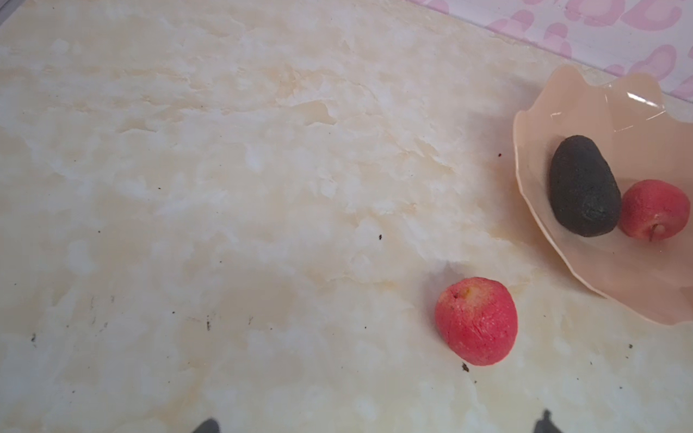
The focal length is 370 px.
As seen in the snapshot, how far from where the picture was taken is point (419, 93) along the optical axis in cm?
39.8

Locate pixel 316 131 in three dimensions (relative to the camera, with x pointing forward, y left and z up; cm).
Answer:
(34.5, 2.6, 7.2)

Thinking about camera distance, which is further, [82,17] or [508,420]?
[82,17]

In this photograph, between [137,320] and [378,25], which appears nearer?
[137,320]

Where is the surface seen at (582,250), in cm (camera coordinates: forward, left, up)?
(32.1, -21.9, -3.0)

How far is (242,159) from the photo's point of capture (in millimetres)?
315

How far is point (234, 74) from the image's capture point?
359 mm

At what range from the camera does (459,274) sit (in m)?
0.302

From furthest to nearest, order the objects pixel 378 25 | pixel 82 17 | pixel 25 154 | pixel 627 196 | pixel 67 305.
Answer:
pixel 378 25, pixel 82 17, pixel 627 196, pixel 25 154, pixel 67 305

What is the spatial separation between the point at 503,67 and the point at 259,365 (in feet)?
1.395

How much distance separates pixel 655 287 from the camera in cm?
31.0

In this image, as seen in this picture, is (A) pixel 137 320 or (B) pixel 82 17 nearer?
(A) pixel 137 320

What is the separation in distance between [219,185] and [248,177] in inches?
0.92

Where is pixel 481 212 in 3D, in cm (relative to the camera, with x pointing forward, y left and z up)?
(33.7, -12.8, 0.3)

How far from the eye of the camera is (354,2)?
0.451 metres

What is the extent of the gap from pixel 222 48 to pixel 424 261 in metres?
0.271

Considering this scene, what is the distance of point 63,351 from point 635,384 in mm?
416

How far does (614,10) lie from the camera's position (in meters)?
0.473

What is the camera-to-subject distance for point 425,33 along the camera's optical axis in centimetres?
45.0

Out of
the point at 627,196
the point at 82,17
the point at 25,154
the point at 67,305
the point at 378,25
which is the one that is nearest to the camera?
the point at 67,305

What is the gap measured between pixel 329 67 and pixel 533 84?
0.260m

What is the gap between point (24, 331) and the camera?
0.752ft

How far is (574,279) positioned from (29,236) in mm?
424
